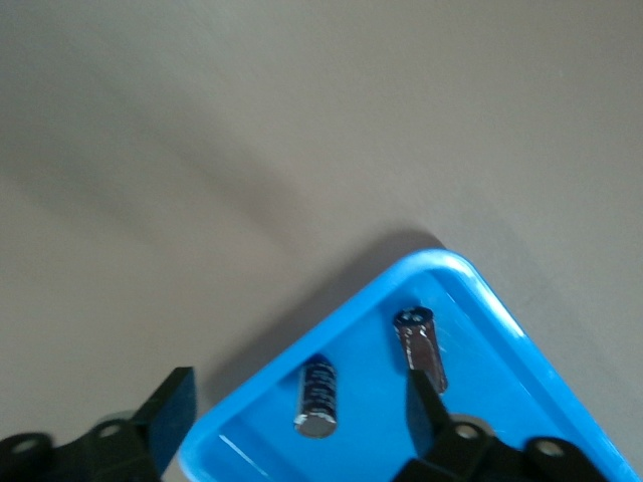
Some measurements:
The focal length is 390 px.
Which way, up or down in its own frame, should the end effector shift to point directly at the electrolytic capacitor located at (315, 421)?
down
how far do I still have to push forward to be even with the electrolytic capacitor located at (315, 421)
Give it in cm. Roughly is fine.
9 centimetres
